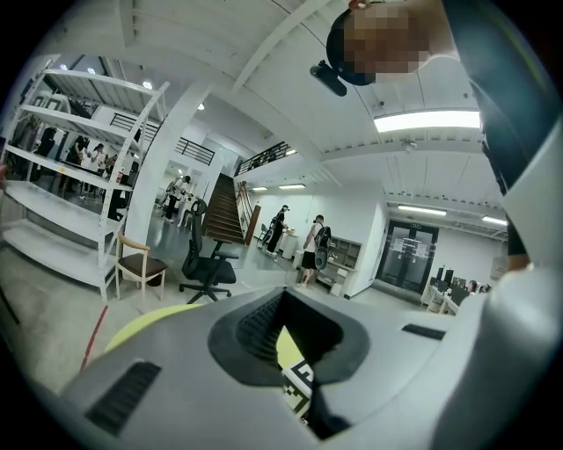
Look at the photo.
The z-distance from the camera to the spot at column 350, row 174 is 2.78m.
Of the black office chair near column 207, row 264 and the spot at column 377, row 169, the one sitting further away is the spot at column 377, row 169.
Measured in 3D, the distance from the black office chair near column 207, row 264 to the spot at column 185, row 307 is 1.01m.
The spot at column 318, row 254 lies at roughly 2.58m from the camera.
